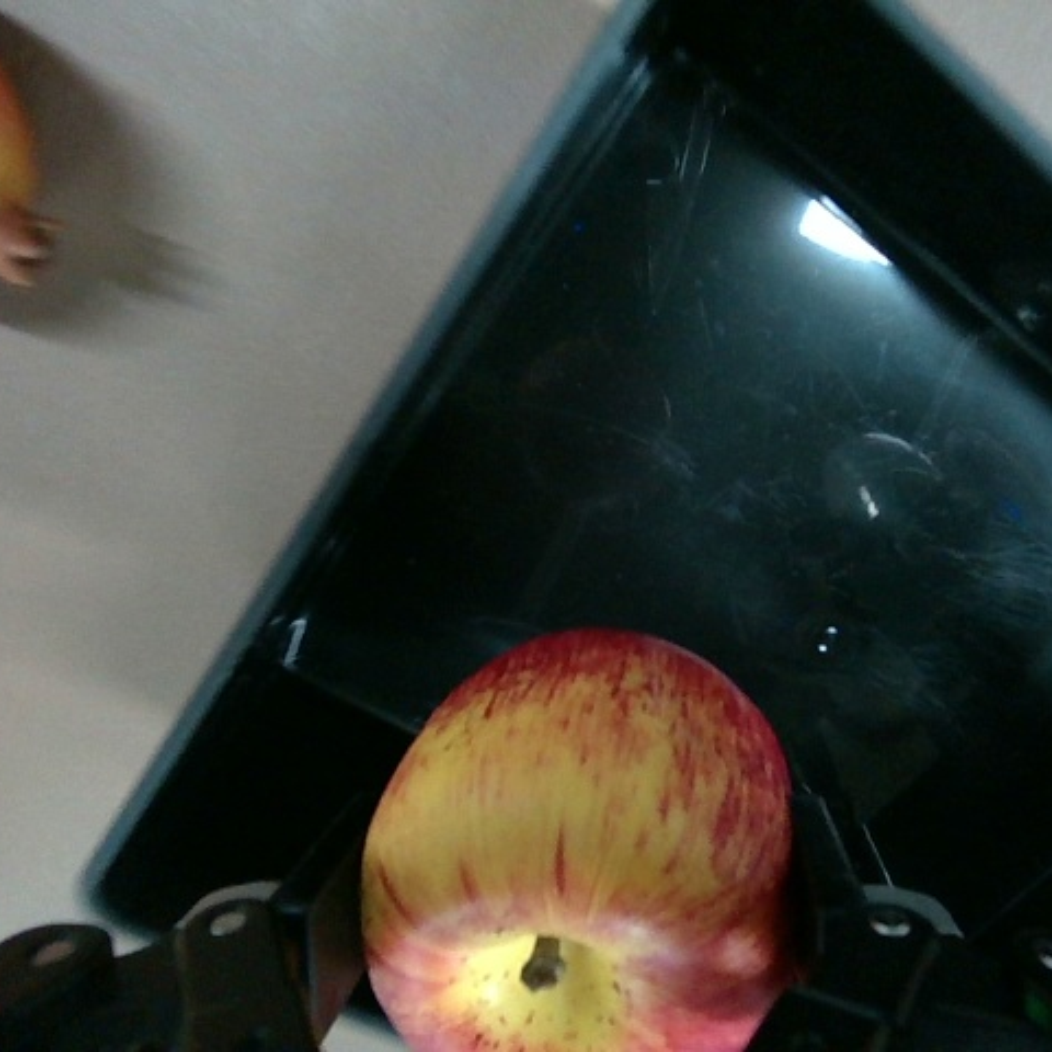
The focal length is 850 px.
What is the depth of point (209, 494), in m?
0.258
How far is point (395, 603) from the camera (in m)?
0.274
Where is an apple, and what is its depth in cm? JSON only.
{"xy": [579, 844], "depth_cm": 11.0}
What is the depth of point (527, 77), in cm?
21.7
